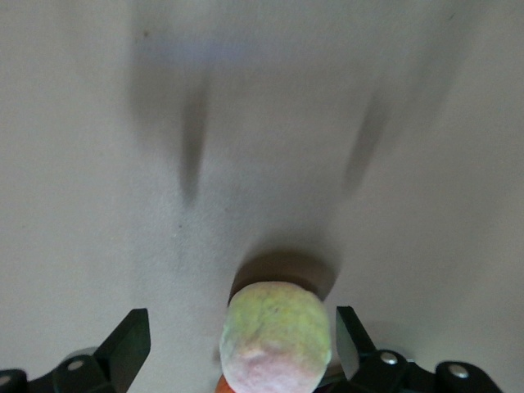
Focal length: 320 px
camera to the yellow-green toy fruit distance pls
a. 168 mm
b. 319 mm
a.
